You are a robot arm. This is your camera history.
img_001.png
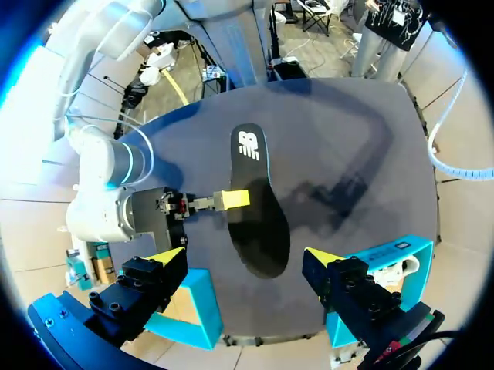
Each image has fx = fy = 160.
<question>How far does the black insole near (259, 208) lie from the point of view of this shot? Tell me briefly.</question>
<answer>Looks like 0.237 m.</answer>
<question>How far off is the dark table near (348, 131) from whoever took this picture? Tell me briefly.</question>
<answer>About 0.444 m.</answer>
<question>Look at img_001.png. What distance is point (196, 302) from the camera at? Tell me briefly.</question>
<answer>0.387 m.</answer>
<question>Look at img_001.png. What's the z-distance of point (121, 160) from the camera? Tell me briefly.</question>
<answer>Looks like 0.262 m.</answer>
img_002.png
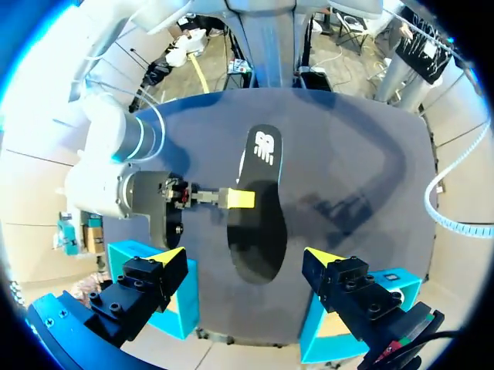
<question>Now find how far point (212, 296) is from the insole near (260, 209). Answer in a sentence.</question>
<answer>My estimate is 0.467 m.</answer>
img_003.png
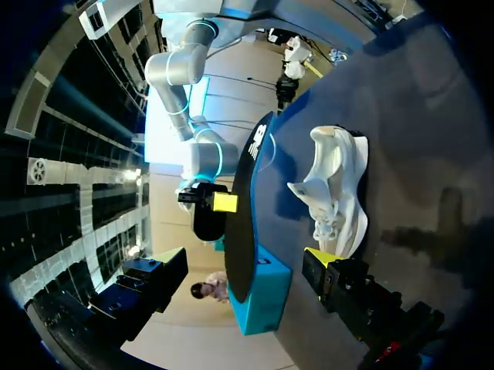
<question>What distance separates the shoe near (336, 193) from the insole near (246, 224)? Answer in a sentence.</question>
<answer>It's about 0.167 m.</answer>
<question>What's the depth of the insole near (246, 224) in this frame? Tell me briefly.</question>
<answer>Close to 0.180 m.</answer>
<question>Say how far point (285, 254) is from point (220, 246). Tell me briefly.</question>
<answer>About 1.541 m apart.</answer>
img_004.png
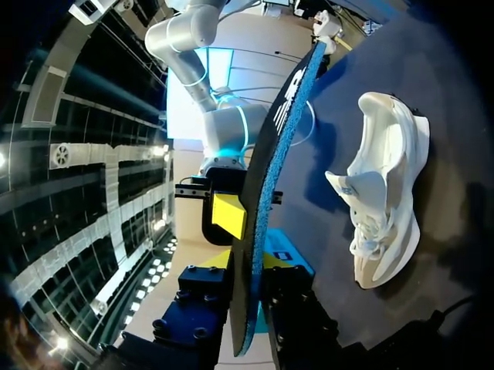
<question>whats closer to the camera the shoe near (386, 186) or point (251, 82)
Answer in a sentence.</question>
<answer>The shoe near (386, 186) is closer to the camera.</answer>
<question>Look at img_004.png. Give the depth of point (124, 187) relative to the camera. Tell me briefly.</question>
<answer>4.105 m, roughly.</answer>
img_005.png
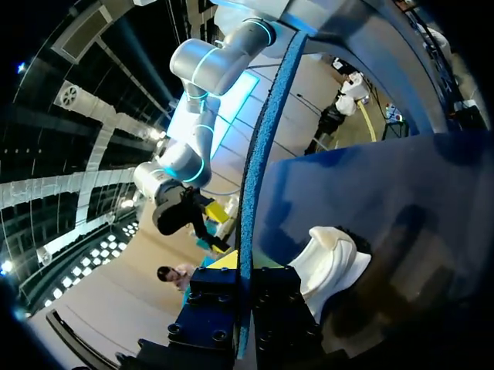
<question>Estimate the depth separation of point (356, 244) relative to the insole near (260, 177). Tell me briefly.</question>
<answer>Estimated 0.175 m.</answer>
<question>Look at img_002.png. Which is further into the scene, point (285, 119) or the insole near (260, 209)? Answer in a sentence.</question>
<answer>Point (285, 119) is deeper.</answer>
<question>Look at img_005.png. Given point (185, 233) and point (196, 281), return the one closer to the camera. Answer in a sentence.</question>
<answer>Point (196, 281) is nearer the lens.</answer>
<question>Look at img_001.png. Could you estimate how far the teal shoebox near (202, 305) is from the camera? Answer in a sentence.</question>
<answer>It's 0.406 m away.</answer>
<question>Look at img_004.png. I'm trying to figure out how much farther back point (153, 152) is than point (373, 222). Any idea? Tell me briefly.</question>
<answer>Roughly 5.245 m.</answer>
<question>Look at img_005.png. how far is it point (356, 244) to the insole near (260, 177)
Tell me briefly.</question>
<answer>Best guess: 0.294 m.</answer>
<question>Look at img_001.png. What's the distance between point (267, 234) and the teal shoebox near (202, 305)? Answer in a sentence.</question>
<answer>My estimate is 0.386 m.</answer>
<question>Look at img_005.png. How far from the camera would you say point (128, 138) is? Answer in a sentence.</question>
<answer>The depth is 4.164 m.</answer>
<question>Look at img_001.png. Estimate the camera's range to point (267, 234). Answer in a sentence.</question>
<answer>It's 0.232 m away.</answer>
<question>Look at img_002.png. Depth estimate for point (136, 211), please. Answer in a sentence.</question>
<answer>I'd estimate 0.196 m.</answer>
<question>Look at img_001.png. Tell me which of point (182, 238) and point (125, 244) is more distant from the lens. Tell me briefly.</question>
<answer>Looks like point (125, 244).</answer>
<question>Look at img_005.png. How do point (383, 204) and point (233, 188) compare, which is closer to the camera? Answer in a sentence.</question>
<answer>Point (383, 204) is nearer.</answer>
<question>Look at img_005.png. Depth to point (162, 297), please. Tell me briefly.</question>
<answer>Somewhere near 1.582 m.</answer>
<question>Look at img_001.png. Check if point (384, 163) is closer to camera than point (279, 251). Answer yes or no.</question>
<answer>no</answer>
